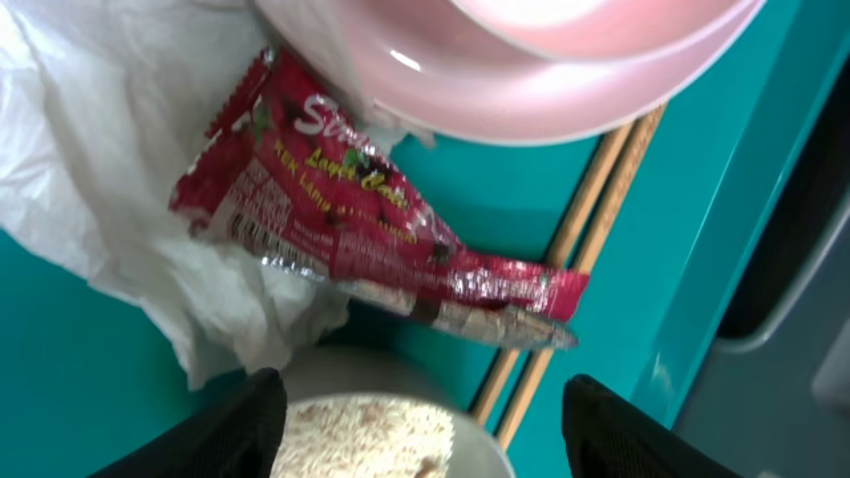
The way the red wrapper at pixel (x=294, y=190) must go, vertically in the frame, to land at the pink bowl at pixel (x=577, y=31) is up.
To line up with the pink bowl at pixel (x=577, y=31), the gripper should sidestep right.
direction to move the red wrapper at pixel (x=294, y=190) to reach the pink bowl at pixel (x=577, y=31), left or right: right
